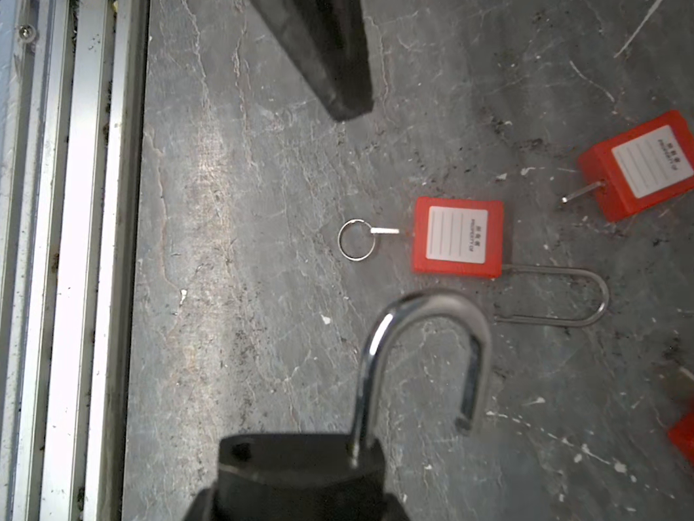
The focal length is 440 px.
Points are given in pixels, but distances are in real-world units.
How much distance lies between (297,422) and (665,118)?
0.25 m

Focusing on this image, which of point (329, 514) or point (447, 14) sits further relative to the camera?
point (447, 14)

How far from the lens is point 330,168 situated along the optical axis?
0.895 ft

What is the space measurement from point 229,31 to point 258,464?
0.28m

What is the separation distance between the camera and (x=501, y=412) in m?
0.25

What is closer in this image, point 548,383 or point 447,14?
point 548,383

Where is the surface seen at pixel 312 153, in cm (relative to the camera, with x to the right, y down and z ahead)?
(-2.4, -6.2, 27.4)

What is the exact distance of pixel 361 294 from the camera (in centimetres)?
26.3

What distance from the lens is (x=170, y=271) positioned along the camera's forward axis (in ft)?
0.88

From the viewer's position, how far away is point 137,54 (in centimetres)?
29.0

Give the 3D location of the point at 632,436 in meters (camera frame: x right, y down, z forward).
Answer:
(0.147, 0.086, 0.250)

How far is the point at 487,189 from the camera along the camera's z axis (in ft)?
0.88

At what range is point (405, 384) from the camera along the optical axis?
0.842 ft

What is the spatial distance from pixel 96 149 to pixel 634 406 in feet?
1.15

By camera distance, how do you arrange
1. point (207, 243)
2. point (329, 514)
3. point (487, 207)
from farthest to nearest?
point (207, 243)
point (487, 207)
point (329, 514)

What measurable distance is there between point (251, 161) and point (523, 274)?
0.17m

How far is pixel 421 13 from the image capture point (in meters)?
0.28

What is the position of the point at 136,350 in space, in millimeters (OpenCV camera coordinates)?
(-133, 53, 265)

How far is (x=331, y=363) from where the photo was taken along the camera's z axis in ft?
0.85

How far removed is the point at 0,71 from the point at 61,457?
9.92 inches

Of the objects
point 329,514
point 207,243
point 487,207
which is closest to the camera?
point 329,514

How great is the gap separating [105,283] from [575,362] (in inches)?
11.05

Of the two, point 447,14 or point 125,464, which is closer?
point 125,464
